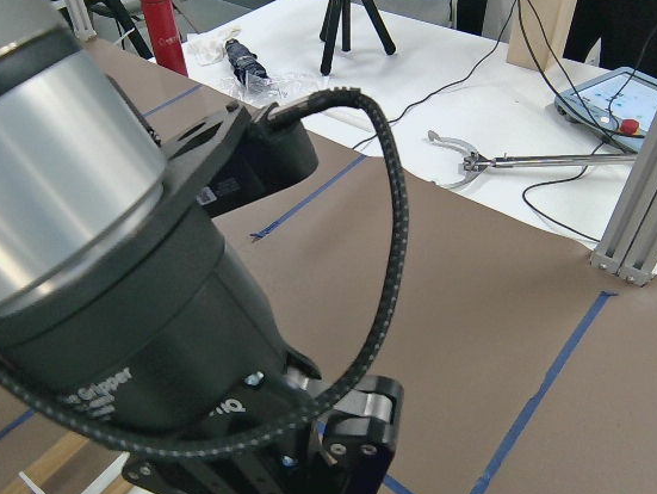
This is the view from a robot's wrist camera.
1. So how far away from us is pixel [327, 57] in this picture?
1294 mm.
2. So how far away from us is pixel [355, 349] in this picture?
618 mm.
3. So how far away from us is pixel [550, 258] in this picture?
706 mm.
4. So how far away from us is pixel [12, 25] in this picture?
132 mm.
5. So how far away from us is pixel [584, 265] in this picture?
693 mm.
